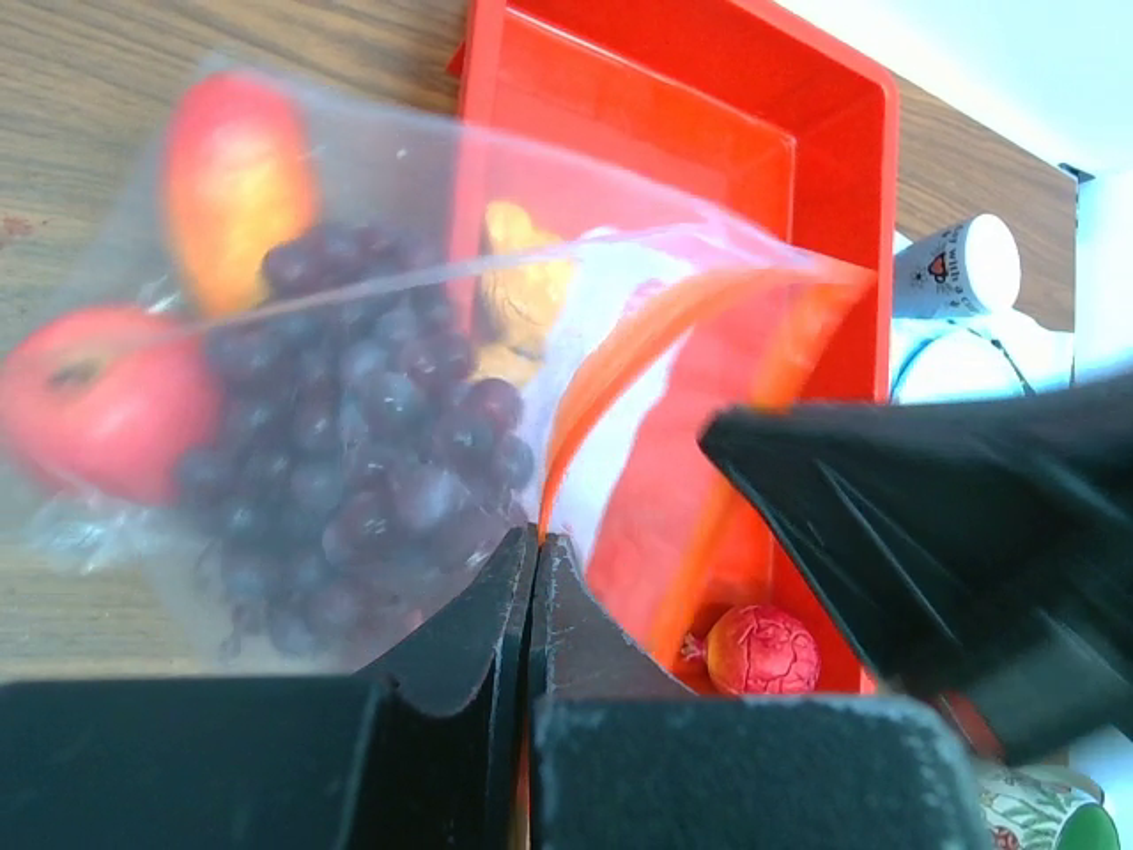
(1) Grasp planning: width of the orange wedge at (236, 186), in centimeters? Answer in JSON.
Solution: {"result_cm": 6.4}
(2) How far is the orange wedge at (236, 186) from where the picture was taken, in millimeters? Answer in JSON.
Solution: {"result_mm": 311}
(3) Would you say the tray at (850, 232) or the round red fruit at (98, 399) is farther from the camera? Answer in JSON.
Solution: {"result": "tray"}
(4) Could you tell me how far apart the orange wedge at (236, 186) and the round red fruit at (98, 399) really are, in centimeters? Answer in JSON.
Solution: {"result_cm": 11.6}
